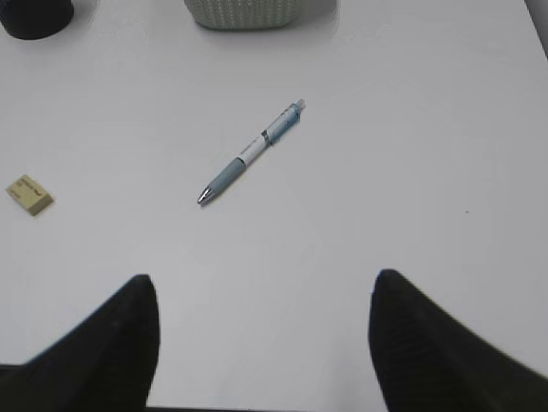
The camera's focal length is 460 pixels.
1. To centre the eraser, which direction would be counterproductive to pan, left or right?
right
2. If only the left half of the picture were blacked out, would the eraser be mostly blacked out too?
yes
